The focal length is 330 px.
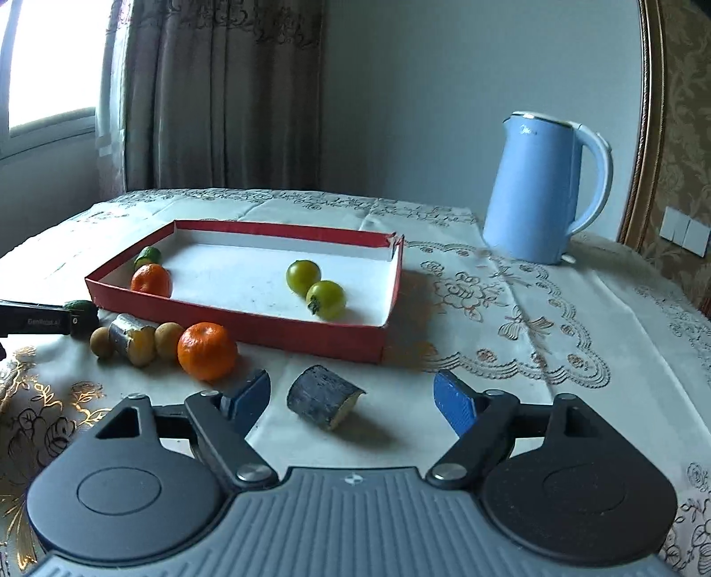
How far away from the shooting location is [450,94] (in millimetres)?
996

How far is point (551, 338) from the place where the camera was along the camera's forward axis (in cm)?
29.1

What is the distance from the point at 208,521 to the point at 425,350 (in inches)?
9.57

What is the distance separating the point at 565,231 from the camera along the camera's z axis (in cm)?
43.4

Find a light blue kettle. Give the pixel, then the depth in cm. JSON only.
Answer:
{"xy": [540, 191], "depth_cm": 42.2}

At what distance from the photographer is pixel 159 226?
50.2 cm

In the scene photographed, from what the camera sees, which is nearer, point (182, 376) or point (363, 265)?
point (182, 376)

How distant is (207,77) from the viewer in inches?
32.13

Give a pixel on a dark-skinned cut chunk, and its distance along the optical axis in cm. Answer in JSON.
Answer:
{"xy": [322, 402], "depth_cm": 17.8}

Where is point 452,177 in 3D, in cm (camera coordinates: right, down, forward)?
(36.4, -43.3, 112.2)

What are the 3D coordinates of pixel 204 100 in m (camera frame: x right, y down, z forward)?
(-0.467, -0.623, 0.848)

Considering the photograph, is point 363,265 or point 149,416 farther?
point 363,265

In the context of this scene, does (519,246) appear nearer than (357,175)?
Yes

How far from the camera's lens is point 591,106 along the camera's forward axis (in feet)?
2.338

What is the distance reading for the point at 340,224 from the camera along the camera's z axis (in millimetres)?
533

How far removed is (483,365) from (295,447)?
16.3 centimetres

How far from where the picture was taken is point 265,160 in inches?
48.15

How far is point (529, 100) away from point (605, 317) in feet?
2.967

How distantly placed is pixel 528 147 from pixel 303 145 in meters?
1.117
